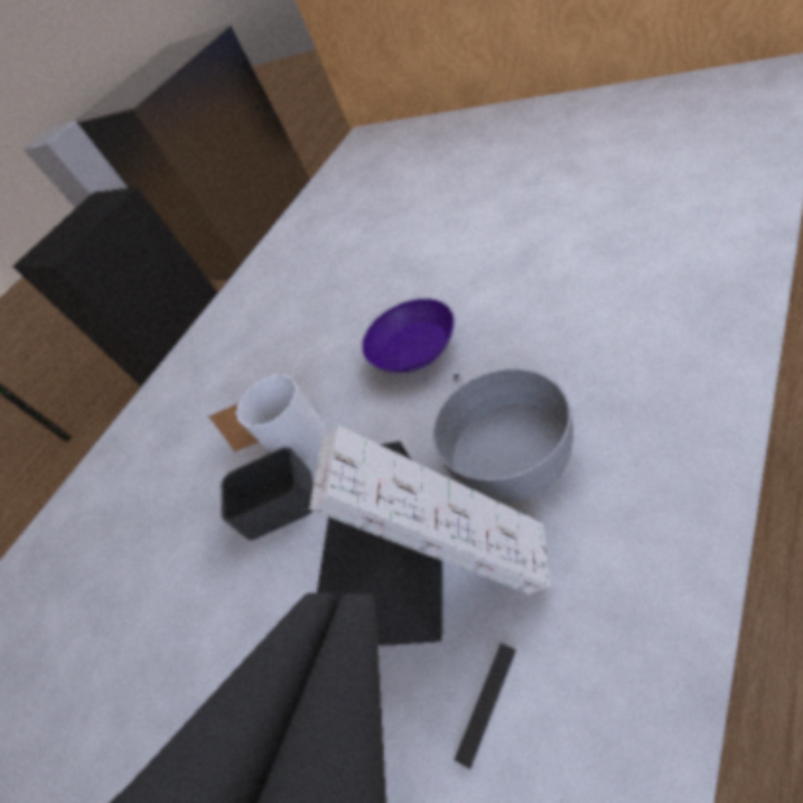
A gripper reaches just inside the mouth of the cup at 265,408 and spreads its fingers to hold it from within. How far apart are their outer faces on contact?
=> 0.07 meters
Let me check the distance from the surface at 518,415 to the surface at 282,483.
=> 0.28 meters
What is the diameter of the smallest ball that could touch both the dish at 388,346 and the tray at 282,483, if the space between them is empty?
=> 0.14 meters
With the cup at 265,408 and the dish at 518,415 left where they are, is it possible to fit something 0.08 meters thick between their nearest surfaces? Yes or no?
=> Yes
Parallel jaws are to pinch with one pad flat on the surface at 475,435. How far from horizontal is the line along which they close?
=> 89°
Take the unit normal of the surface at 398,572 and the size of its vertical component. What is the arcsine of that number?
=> 2°
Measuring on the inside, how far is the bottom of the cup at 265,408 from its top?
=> 0.07 meters
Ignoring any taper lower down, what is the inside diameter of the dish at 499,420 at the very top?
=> 0.13 meters
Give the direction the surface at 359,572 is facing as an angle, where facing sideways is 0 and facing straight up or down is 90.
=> 90°
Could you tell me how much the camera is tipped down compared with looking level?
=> 44°
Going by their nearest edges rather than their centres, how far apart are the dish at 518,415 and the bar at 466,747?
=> 0.13 meters
